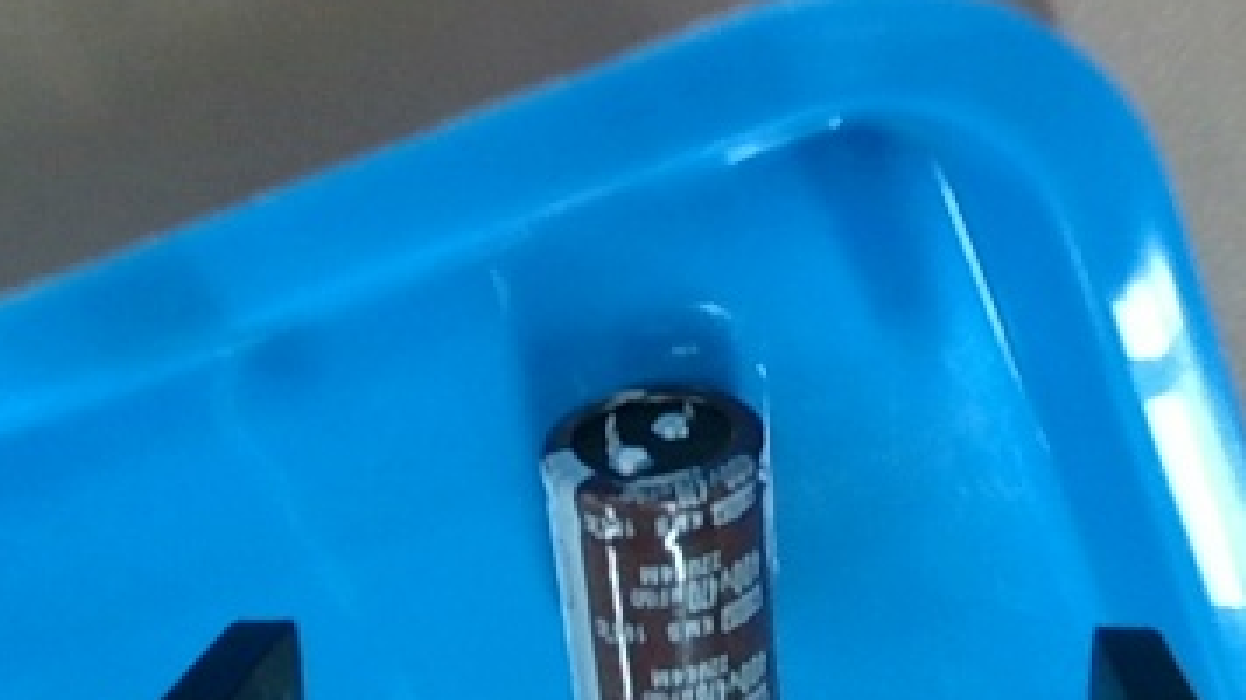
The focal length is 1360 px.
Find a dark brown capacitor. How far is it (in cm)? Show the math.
Pixel: (673, 582)
Opposite edges: (563, 594), (772, 570)
Size in pixels = √((772 - 563)² + (594 - 570)²) = 210 px
Actual size ≈ 2.8 cm
Distance = focal length × actual size / size in pixels = 1360 × 2.8 / 210 = 18.1 cm
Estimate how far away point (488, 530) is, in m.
0.204
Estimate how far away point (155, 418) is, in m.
0.196
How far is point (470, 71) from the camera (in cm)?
18.3
